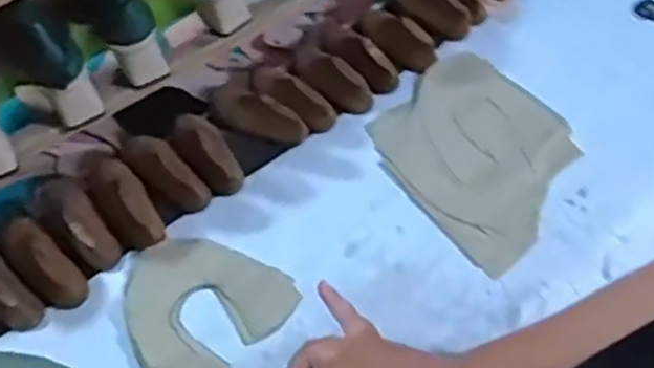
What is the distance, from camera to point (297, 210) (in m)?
0.897

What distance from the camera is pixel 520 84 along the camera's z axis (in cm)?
95.5

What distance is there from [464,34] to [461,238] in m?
0.314

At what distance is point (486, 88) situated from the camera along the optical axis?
0.948 meters

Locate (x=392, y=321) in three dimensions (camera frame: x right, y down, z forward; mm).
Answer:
(72, 150, 795)

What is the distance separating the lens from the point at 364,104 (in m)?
0.957

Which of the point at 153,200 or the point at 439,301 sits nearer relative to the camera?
the point at 439,301

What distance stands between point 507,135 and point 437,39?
19.3 cm

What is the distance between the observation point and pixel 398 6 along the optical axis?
104.6 cm

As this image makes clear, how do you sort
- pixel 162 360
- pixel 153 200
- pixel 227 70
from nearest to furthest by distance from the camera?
pixel 162 360
pixel 153 200
pixel 227 70

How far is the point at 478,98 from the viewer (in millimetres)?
942

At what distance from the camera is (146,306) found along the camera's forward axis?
831mm

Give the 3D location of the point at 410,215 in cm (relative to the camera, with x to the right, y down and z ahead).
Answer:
(10.0, 3.7, 86.3)

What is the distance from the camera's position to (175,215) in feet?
3.006

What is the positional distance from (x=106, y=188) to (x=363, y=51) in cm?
35.5

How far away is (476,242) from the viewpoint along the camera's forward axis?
0.837 m

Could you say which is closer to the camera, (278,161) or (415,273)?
(415,273)

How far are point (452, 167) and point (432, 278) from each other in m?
0.151

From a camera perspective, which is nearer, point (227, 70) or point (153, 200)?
point (153, 200)

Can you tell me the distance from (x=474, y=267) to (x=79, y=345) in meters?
0.435

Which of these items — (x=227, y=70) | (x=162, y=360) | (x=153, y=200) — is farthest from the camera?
(x=227, y=70)

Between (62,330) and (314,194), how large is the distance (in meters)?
0.316

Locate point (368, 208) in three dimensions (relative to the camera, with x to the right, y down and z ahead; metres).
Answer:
(0.051, 0.029, 0.881)
